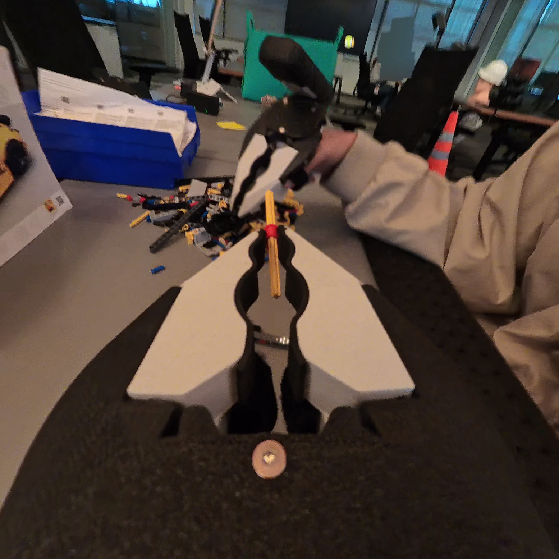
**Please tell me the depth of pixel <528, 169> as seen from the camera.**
34.2 cm

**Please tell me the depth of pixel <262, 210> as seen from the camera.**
44.7 cm

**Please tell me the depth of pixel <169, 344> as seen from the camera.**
7.6 cm

